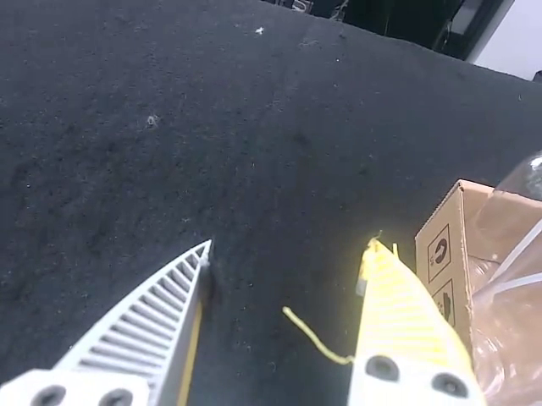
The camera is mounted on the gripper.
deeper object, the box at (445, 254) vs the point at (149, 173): the point at (149, 173)
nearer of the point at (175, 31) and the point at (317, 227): the point at (317, 227)
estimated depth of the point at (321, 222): 23 centimetres
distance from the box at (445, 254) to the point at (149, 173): 17 centimetres
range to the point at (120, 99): 29 centimetres
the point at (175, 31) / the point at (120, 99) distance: 11 centimetres
